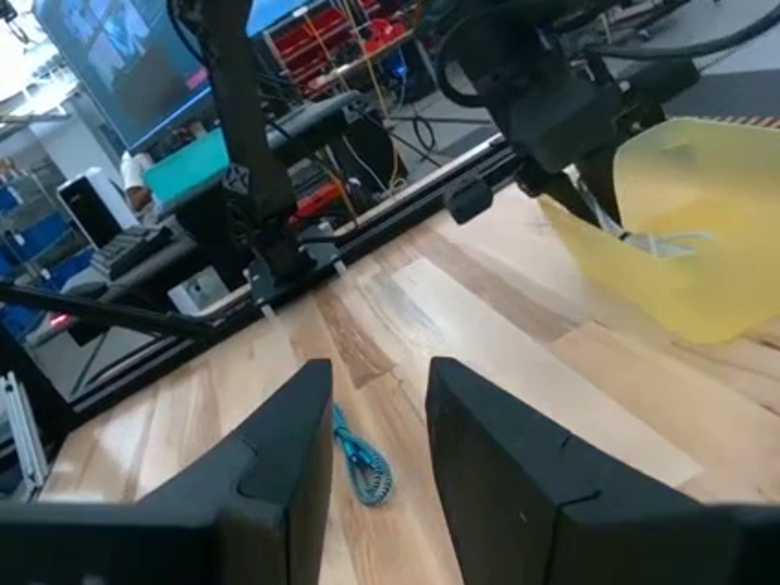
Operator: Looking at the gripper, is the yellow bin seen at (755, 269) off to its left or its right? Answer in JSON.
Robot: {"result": "right"}
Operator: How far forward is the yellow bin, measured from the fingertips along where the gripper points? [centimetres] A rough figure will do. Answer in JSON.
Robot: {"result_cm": 20}
